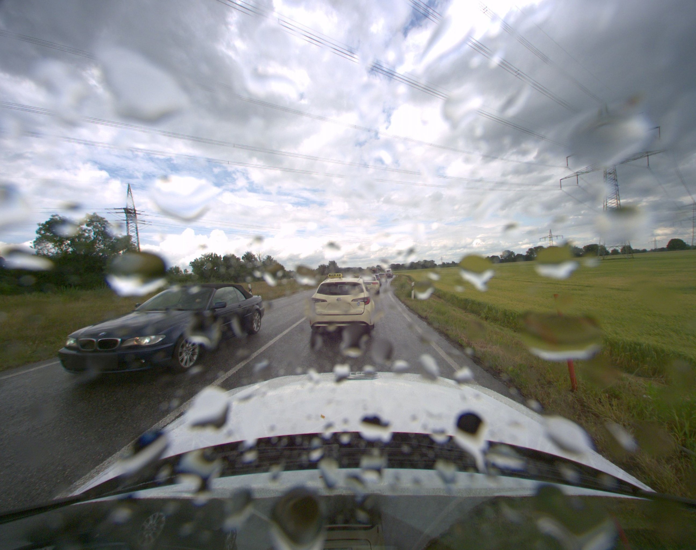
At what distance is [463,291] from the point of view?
72.9 ft

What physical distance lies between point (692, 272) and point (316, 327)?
44.9 meters

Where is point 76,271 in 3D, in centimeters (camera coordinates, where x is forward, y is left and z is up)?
(4176, 4440, 35)

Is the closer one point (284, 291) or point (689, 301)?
point (689, 301)

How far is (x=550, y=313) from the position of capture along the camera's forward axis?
10.2 m

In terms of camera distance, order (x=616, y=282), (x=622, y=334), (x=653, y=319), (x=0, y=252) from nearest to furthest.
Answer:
(x=622, y=334)
(x=653, y=319)
(x=616, y=282)
(x=0, y=252)

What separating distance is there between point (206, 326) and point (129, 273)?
61.2 m

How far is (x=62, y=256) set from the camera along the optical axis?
4082cm

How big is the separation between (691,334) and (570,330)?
278cm

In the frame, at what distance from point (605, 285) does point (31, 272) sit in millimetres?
70128

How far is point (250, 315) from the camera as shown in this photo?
21.6 feet

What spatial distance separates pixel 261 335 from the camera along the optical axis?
676cm

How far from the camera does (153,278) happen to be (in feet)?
195

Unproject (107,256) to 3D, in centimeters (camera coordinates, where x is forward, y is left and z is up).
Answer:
(4258, 4009, 267)

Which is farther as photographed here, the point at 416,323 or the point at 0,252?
the point at 0,252

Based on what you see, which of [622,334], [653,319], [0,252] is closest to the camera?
[622,334]

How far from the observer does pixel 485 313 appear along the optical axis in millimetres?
12455

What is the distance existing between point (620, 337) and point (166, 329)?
10.0 metres

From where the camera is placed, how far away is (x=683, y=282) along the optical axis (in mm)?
20424

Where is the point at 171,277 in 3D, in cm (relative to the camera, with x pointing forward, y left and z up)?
(6368, 4429, -87)

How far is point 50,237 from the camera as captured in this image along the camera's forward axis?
37.2 metres

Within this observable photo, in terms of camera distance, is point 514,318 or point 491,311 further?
point 491,311

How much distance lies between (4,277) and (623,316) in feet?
198
